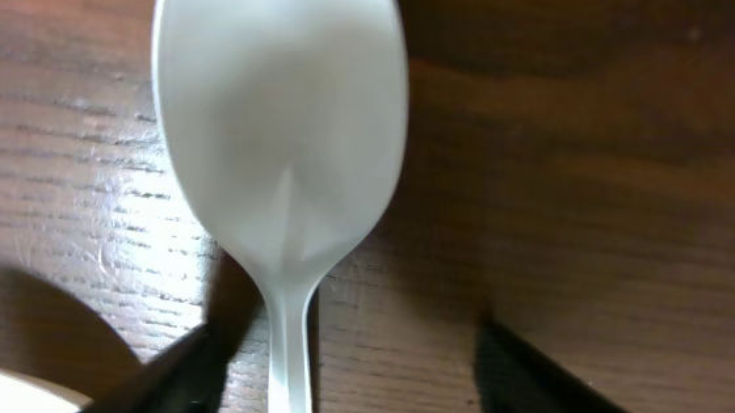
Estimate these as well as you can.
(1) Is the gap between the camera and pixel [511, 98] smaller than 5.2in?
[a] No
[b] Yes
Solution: b
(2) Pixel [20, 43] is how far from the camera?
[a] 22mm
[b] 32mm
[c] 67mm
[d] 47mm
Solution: c
